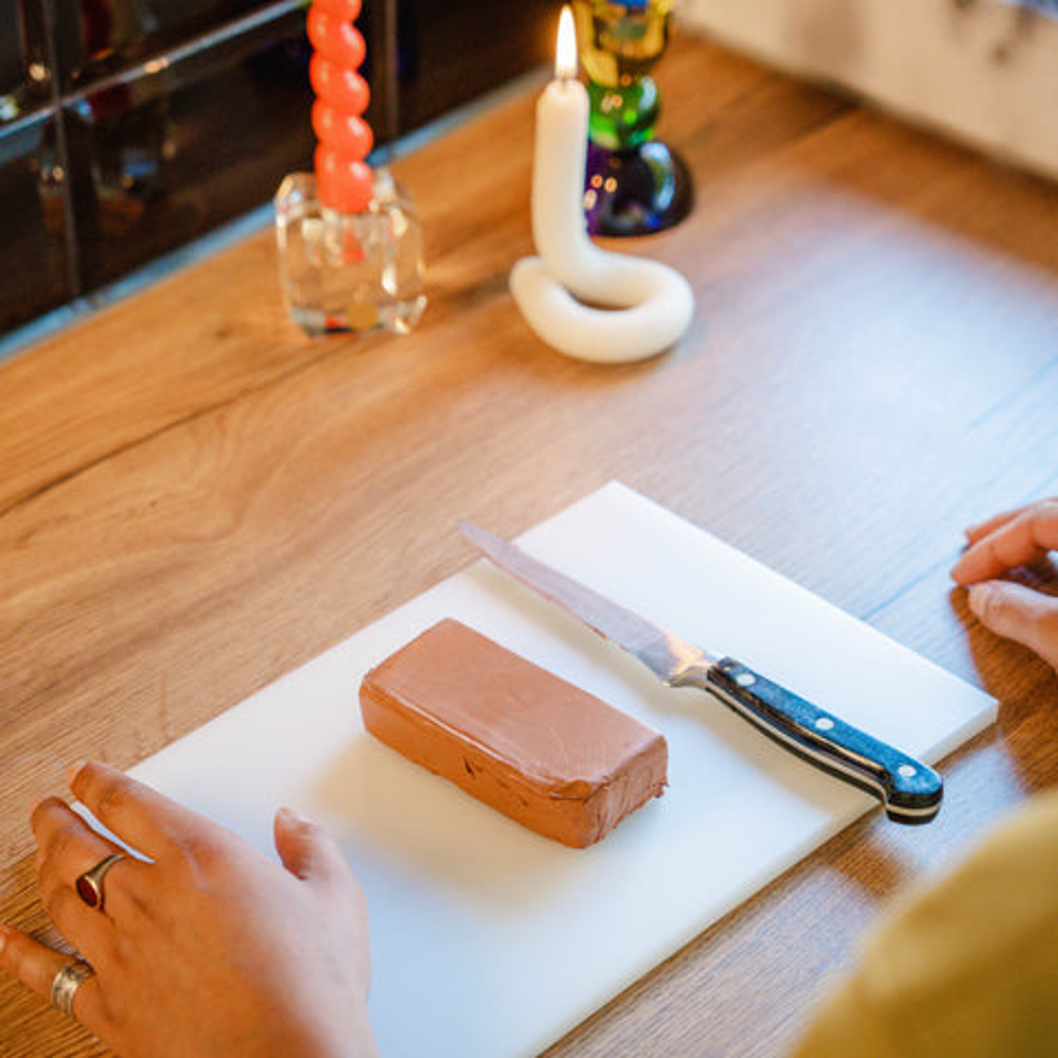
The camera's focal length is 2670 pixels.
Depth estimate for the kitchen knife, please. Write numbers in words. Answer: three feet
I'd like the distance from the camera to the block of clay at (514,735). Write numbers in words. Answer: three feet
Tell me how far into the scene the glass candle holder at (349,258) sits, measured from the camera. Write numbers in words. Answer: four feet
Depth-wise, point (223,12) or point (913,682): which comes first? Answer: point (913,682)
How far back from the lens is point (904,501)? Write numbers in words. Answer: four feet
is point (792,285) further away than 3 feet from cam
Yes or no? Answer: yes
